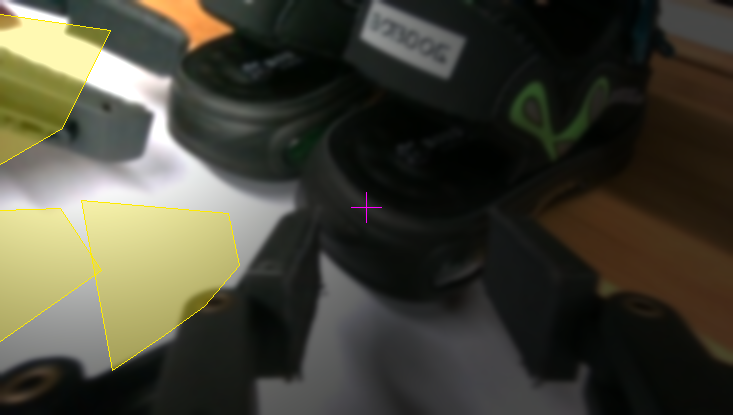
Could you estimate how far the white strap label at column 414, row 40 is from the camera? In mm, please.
Somewhere near 88 mm.
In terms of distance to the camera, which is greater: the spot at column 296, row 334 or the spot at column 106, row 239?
The spot at column 106, row 239.
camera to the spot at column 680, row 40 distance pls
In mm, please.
Approximately 242 mm.
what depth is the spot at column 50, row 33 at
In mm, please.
239 mm or so.
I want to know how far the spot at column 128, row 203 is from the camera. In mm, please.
163 mm or so.
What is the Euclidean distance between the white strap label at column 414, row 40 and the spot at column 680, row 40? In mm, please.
Estimated: 256 mm.
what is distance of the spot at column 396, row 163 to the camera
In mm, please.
About 121 mm.
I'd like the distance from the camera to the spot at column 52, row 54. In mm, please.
Roughly 226 mm.
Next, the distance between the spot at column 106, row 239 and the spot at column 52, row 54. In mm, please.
I'd say 154 mm.
